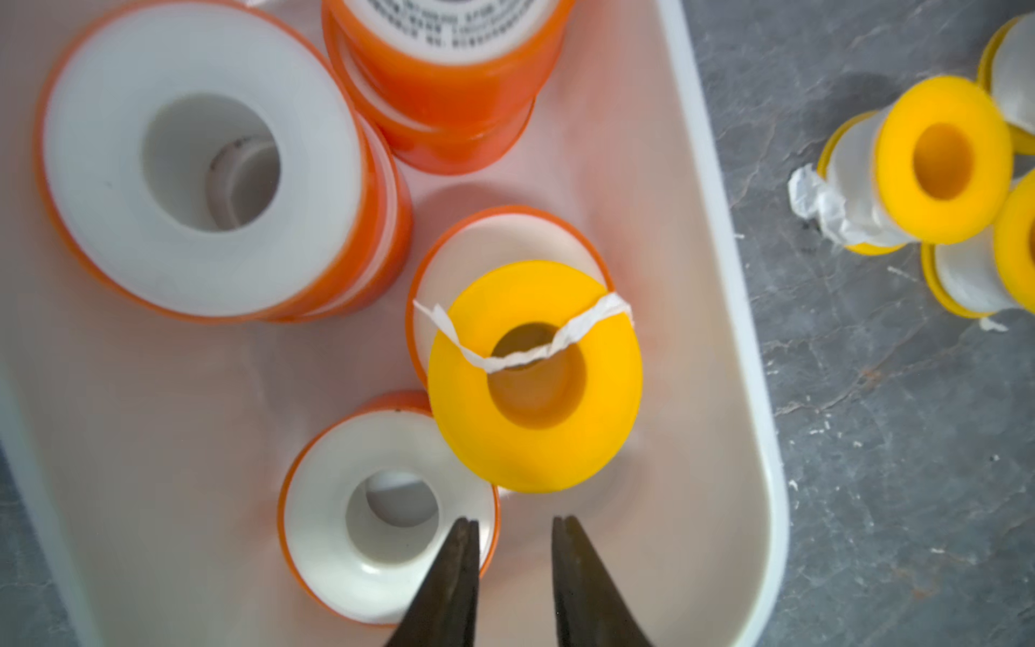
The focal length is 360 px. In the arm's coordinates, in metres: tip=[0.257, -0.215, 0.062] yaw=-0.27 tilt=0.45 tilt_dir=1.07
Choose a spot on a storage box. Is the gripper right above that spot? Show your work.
Storage box: pixel (722, 235)
Spot straight below the gripper: (505, 483)
Offset right in the picture ≈ 0.048 m
Offset up in the picture ≈ 0.070 m
Picture right, in the arm's axes = (cos(yaw), sin(yaw)) = (cos(-0.27), sin(-0.27)) = (0.964, -0.267)
Picture up, in the arm's axes = (-sin(yaw), cos(yaw)) = (0.267, 0.964)
Move = offset right × picture right + offset up × picture up = 0.048 × (0.964, -0.267) + 0.070 × (0.267, 0.964) = (0.065, 0.055) m
New position = tip + move = (0.257, -0.215) + (0.065, 0.055) = (0.322, -0.160) m
Length of the move = √(0.065² + 0.055²) = 0.085 m
Lined up (within 0.02 m)? 0.085 ≥ 0.02, so no
